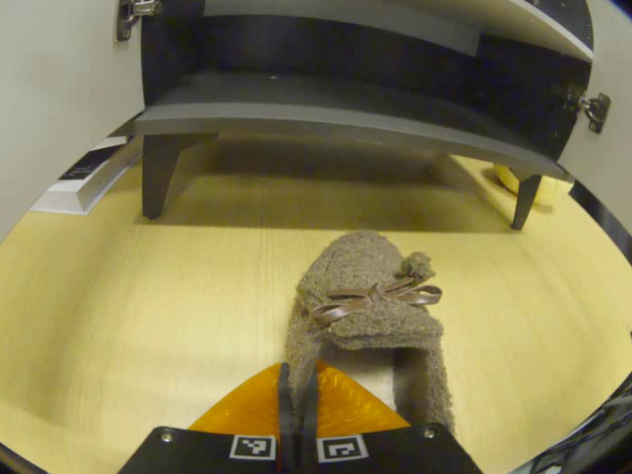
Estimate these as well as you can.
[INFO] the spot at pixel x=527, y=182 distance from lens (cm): 29.2
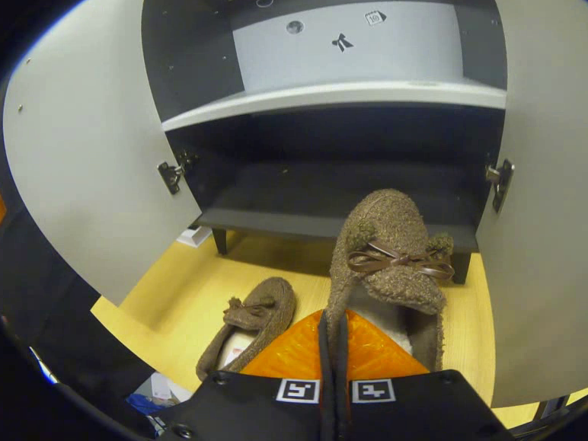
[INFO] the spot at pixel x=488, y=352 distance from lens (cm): 20.6
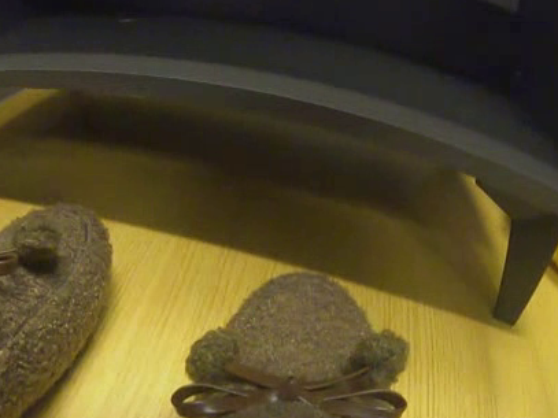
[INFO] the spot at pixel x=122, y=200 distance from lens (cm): 31.1
